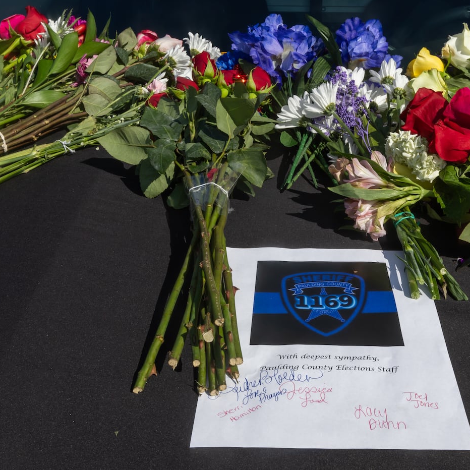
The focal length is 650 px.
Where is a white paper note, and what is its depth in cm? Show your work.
Pixel: (326, 369)
Opposite edges: (239, 333), (457, 390)
Apparent span = √((457 − 239)² + (390 − 333)²) = 225 px
Real span ≈ 19.4 cm
Depth = focal length × real span / apparent span = 650 × 19.4 / 225 = 56.0 cm
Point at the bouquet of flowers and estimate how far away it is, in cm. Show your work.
Pixel: (199, 180)
Opposite edges: (199, 36), (199, 391)
Apparent span = 391 − 36 = 355 px
Real span ≈ 38.7 cm
Depth = focal length × real span / apparent span = 650 × 38.7 / 355 = 70.9 cm
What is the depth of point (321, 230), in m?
0.703
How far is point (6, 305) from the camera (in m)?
0.588
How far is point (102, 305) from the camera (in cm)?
59.6
